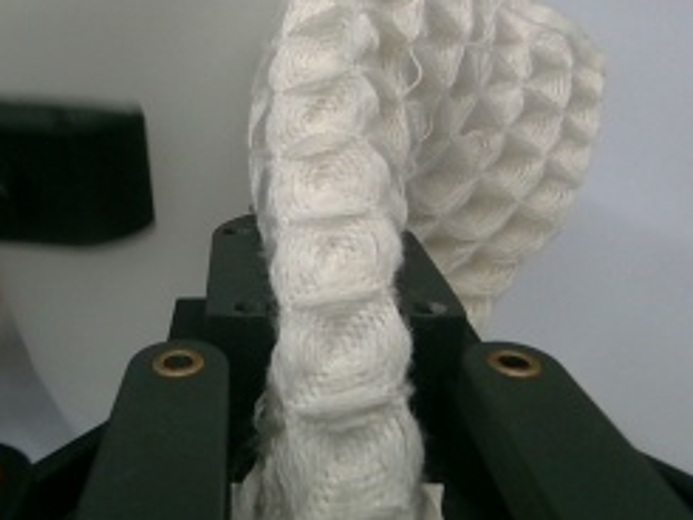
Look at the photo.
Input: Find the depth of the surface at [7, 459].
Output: about 5.7 centimetres
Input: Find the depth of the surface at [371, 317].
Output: about 7.4 centimetres
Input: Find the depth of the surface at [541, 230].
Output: about 15.7 centimetres
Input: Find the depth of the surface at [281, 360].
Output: about 7.5 centimetres
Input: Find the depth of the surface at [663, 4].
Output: about 34.3 centimetres
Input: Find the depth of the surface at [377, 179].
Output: about 8.0 centimetres
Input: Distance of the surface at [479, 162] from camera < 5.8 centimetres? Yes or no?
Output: no
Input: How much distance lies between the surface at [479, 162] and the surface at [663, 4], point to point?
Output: about 26.6 centimetres
